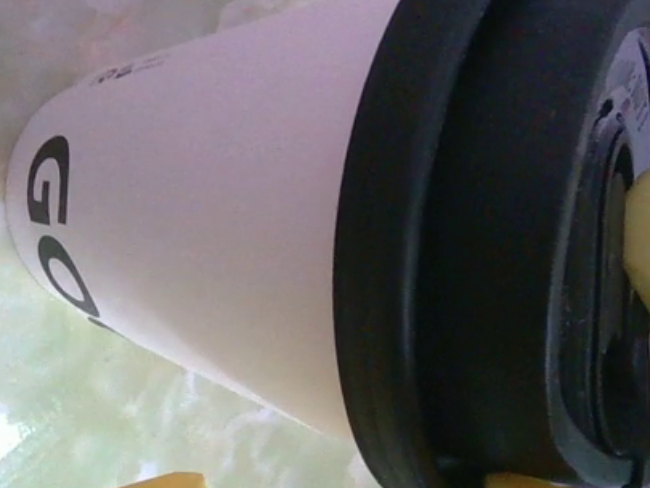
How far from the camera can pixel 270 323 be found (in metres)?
0.09

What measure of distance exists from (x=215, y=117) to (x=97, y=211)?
0.03 m

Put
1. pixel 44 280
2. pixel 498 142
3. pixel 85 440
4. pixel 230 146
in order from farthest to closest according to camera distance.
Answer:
pixel 85 440 → pixel 44 280 → pixel 230 146 → pixel 498 142

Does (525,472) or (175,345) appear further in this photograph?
(175,345)

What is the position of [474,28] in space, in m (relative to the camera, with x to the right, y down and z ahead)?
(0.017, -0.024, 0.072)

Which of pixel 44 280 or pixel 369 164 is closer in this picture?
pixel 369 164

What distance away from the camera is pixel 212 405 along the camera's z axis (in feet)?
0.65

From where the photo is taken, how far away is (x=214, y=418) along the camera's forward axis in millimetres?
200

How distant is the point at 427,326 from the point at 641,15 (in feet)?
0.16

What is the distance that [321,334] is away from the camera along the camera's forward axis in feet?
0.25

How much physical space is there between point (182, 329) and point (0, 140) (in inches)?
2.78

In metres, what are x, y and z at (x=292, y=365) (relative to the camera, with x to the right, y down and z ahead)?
(-0.004, 0.016, 0.085)

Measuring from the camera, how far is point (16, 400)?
0.486 feet

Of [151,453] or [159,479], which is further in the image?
[151,453]

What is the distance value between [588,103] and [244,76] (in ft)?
0.16

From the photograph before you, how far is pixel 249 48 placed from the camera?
0.10 metres

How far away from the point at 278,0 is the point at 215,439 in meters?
0.14

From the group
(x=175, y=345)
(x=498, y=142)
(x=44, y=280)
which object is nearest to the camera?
(x=498, y=142)

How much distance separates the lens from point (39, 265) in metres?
0.14

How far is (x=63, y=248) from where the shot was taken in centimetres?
12.5

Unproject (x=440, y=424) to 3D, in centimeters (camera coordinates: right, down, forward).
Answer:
(1.4, 2.1, 7.4)

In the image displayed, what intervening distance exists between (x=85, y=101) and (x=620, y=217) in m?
0.10

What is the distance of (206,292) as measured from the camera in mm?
94
